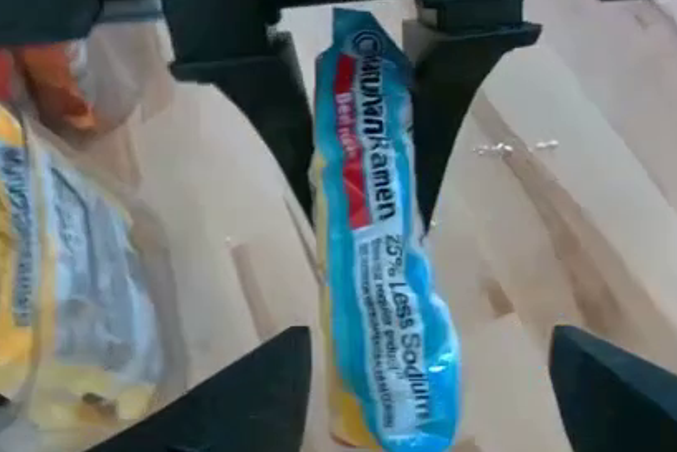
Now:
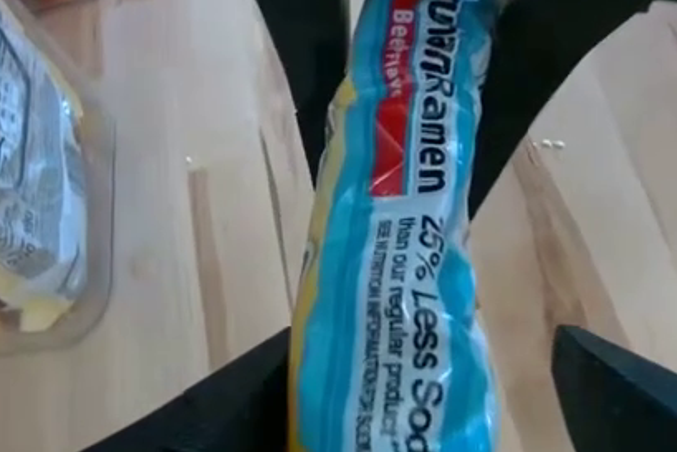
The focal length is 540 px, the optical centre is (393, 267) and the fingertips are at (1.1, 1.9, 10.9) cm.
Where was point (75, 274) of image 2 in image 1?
[153, 359]
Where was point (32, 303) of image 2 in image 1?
[123, 393]
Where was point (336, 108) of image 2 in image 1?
[314, 173]
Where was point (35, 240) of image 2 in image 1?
[115, 338]
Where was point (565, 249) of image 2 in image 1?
[581, 240]
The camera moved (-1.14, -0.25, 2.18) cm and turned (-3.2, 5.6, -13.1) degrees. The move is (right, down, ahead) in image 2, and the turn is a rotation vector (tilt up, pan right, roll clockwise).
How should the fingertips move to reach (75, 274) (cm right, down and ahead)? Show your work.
In image 1: (153, 359)
Lens distortion: small
Without the rotation = (153, 359) rotated by (3.2, -5.6, 13.1) degrees = (76, 267)
Parallax in y = 267 − 274 = -7 px, too small to triangulate
Depth ≈ 25.6 cm
Right of the camera = (x − centre x) × depth ÷ focal length = (75 − 393) × 25.6 ÷ 540 = -15.1 cm
Down from the camera = (y − centre y) × depth ÷ focal length = (274 − 267) × 25.6 ÷ 540 = 0.3 cm
From the fingertips = (right, down, depth) − fingertips = (-15.1, 0.3, 25.6) − (1.1, 1.9, 10.9) = (-16.2, -1.6, 14.7) cm
If I closed now, would that point be between the fingertips? no
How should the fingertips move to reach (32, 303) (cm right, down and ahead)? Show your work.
In image 1: (123, 393)
Lens distortion: small
Without the rotation = (123, 393) rotated by (3.2, -5.6, 13.1) degrees = (37, 295)
Parallax in y = 295 − 303 = -8 px, too small to triangulate
Depth ≈ 24.5 cm
Right of the camera ≈ -16.6 cm
Down from the camera ≈ 1.6 cm
From the fingertips = (right, down, depth) − fingertips = (-16.6, 1.6, 24.5) − (1.1, 1.9, 10.9) = (-17.7, -0.3, 13.6) cm
If I closed now, would that point be between the fingertips? no
